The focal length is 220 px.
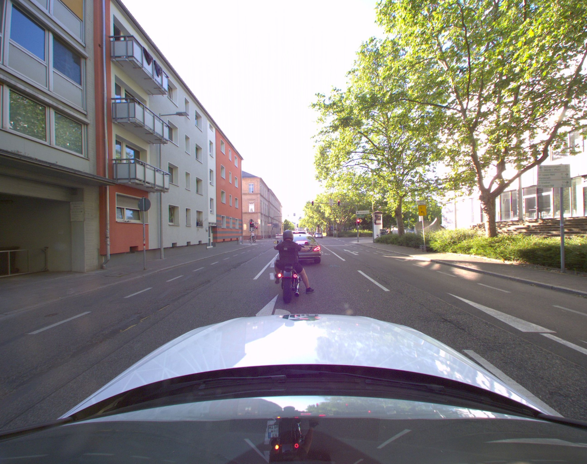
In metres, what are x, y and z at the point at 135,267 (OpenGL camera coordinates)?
(-7.61, -1.68, -10.29)

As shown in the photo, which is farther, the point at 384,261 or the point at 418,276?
the point at 384,261

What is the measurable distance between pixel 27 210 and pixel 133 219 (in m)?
3.66

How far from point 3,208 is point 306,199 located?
226ft

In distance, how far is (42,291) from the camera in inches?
245

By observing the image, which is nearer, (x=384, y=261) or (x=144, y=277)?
(x=144, y=277)

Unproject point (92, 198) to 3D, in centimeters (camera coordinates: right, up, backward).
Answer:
(-860, 134, -918)

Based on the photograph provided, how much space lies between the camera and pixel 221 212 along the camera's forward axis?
23.5m

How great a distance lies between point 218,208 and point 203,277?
52.2 ft

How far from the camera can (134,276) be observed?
28.1 feet

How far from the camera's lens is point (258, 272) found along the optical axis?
8.68 metres

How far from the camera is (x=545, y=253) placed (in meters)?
7.95

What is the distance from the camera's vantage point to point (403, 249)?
17.2 m

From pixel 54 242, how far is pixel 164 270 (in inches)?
167

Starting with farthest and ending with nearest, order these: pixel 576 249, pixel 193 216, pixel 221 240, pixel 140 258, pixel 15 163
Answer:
pixel 221 240 → pixel 193 216 → pixel 140 258 → pixel 576 249 → pixel 15 163

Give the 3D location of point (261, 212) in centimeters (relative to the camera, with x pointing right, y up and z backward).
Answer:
(-844, 420, -5109)

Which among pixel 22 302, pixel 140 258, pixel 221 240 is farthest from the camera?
pixel 221 240

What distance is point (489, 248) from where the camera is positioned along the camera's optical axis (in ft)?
33.5

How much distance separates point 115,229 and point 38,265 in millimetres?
2926

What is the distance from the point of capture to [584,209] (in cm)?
1702

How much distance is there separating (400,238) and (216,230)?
58.0 ft

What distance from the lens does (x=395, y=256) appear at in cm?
1358

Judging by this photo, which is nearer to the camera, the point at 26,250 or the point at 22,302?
the point at 22,302
